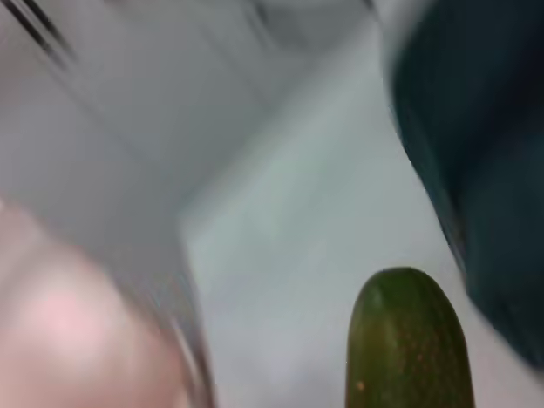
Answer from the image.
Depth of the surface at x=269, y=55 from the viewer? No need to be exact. 1.4m
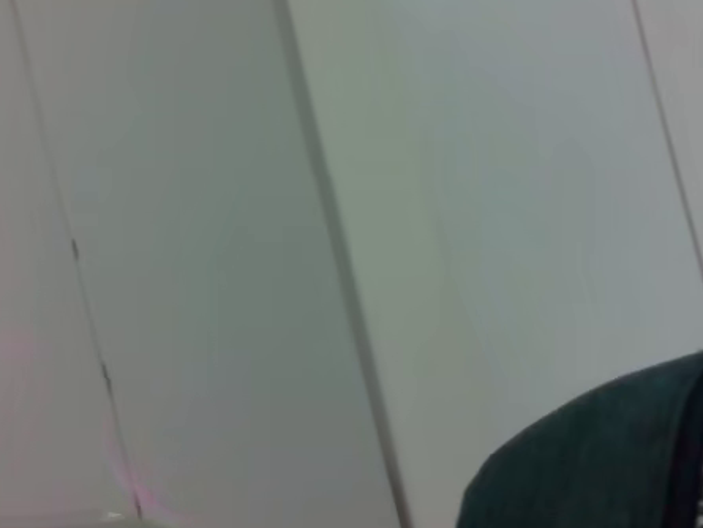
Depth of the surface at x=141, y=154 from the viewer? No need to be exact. 1.3m
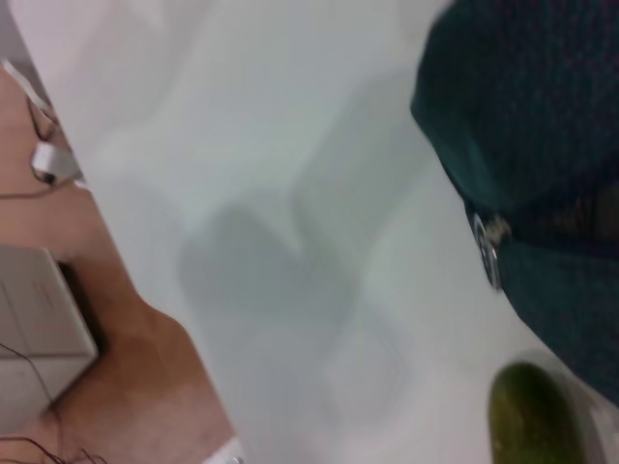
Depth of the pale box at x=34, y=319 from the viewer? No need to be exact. 1.5m
